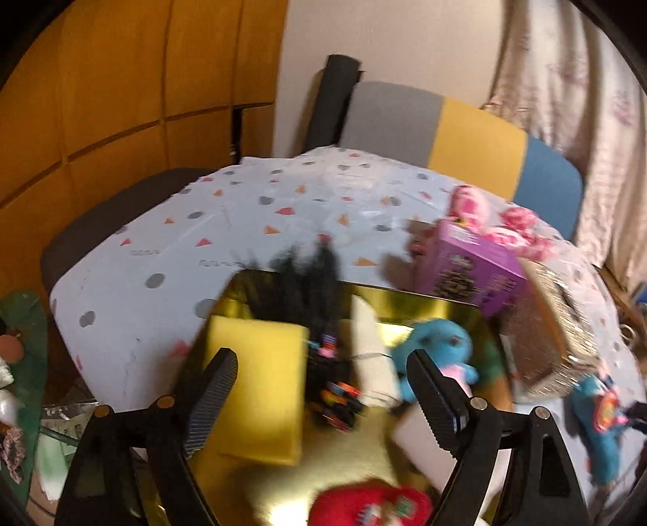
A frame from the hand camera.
How far does the spot at pixel (164, 320) lie from the point of view of this shot?
Roughly 0.246 m.
So how far away from us is the spot at pixel (414, 238) in this picture?
The depth is 0.419 m.
How far is it from the spot at pixel (192, 334) over to the spot at pixel (269, 374)?
Approximately 0.134 m.
Measure how far the spot at pixel (414, 238) and the spot at pixel (164, 320) are from each other.
roughly 0.410 m
Depth ordering question: the spot at pixel (237, 244) in front of the spot at pixel (320, 281) relative to the camera?
no
Tell which is farther away: the spot at pixel (467, 161) or the spot at pixel (192, 334).
The farther one is the spot at pixel (467, 161).
The spot at pixel (269, 374) — depth?
Maybe 0.155 m.
